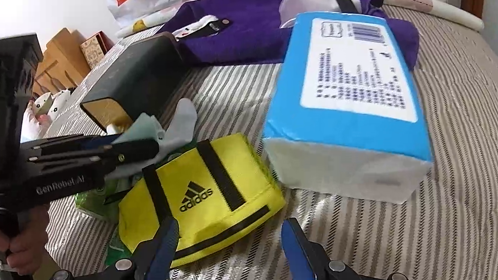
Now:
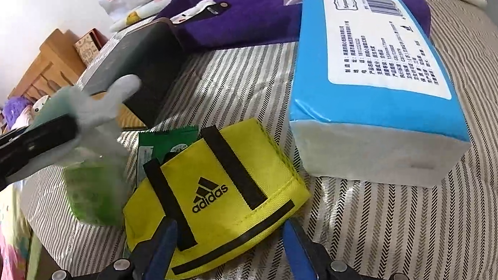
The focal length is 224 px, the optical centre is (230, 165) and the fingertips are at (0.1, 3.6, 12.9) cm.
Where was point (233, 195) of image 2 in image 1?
[217, 198]
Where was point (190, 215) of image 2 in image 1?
[177, 213]
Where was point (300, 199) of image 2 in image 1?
[276, 205]
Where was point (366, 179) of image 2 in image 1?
[336, 193]
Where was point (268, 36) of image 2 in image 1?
[264, 55]
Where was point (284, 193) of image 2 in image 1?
[261, 198]
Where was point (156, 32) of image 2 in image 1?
[158, 45]
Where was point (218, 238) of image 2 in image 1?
[199, 235]
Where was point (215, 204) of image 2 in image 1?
[201, 205]
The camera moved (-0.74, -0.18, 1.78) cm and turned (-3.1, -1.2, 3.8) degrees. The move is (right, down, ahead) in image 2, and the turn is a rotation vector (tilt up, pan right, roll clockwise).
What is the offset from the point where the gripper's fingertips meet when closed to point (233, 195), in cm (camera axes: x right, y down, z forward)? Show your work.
In image 1: (217, 198)
Lens distortion: small
With the camera's turn undone = (217, 198) rotated by (3.1, 1.2, -3.8) degrees = (224, 186)
Disparity in x = 224 - 233 = -9 px, too small to triangulate
Depth: about 12.3 cm
Right of the camera = (x - centre x) * depth / focal length = (233 - 230) * 12.3 / 224 = 0.2 cm
Down from the camera = (y - centre y) * depth / focal length = (195 - 165) * 12.3 / 224 = 1.6 cm
From the fingertips = (right, down, depth) - fingertips = (0.2, 1.6, 12.3) - (0.1, 3.6, 12.9) = (0.1, -2.0, -0.6) cm
Between the fingers? no
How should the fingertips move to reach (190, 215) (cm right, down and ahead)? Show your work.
In image 1: (177, 213)
Lens distortion: too large to triangulate
Depth: about 12.7 cm
Right of the camera = (x - centre x) * depth / focal length = (190 - 230) * 12.7 / 224 = -2.3 cm
Down from the camera = (y - centre y) * depth / focal length = (215 - 165) * 12.7 / 224 = 2.8 cm
From the fingertips = (right, down, depth) - fingertips = (-2.3, 2.8, 12.7) - (0.1, 3.6, 12.9) = (-2.4, -0.8, -0.2) cm
Between the fingers? maybe
